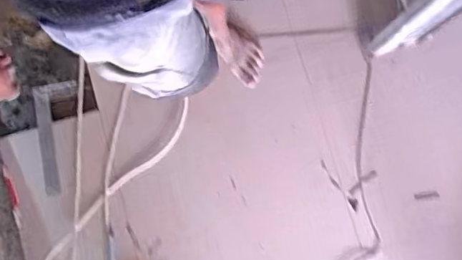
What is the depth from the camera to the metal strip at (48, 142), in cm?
149.9
